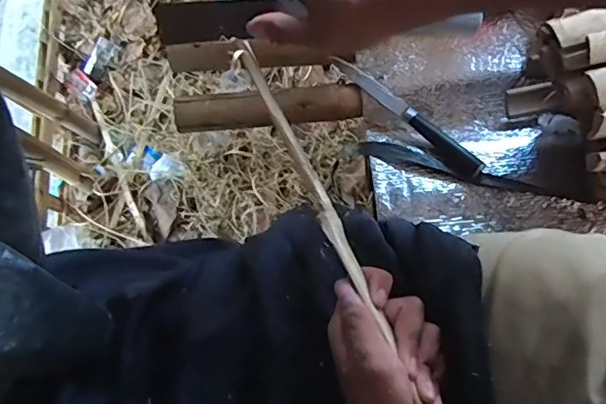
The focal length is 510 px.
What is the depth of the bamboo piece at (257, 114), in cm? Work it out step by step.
Opposite edges: (173, 115), (362, 100)
Actual size parallel to the image plane ≈ 23.5 cm
Size in the image = √((362 - 173)² + (115 - 100)²) = 190 px
Distance = focal length · actual size / size in the image = 510 · 23.5 / 190 = 63.1 cm
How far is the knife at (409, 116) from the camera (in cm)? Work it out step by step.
Opposite edges: (331, 59), (478, 173)
Actual size parallel to the image plane ≈ 22.0 cm
Size in the image = √((478 - 331)² + (173 - 59)²) = 186 px
Distance = focal length · actual size / size in the image = 510 · 22.0 / 186 = 60.3 cm
